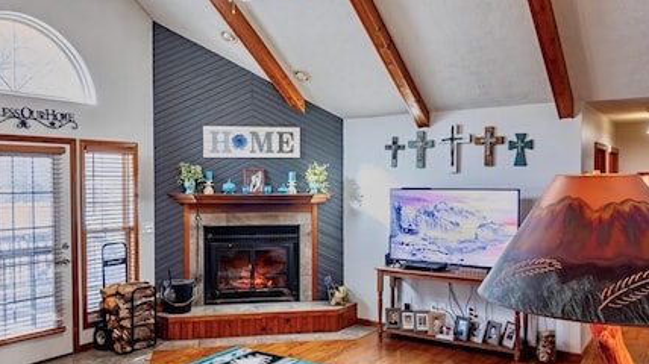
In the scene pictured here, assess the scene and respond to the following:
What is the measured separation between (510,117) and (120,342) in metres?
4.52

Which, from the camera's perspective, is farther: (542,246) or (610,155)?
(610,155)

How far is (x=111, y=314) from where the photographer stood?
551 cm

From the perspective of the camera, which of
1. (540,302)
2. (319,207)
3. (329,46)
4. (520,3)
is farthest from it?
(319,207)

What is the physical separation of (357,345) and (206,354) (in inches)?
61.1

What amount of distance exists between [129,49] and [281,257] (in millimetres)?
2923

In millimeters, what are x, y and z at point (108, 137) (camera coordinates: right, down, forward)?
(-2243, -463, 5703)

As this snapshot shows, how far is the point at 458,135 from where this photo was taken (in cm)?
595

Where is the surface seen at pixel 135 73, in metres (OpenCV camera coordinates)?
(-2.05, -1.18, 5.98)

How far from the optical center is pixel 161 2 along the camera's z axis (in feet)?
18.9

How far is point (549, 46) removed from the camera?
14.6 ft

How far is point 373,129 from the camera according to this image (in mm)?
6580

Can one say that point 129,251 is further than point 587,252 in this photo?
Yes

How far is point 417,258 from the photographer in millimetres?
5937

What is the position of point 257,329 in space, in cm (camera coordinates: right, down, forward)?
(-74, 163, 607)

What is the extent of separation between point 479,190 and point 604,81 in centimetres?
147

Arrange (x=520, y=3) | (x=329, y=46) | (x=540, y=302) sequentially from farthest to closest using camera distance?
(x=329, y=46) → (x=520, y=3) → (x=540, y=302)

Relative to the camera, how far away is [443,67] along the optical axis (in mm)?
5316

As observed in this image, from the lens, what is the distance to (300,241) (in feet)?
21.9

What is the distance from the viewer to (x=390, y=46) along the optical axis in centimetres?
508

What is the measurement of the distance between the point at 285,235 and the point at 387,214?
1.24m

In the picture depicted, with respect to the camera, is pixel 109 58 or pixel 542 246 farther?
pixel 109 58

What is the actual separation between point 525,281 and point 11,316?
16.8ft
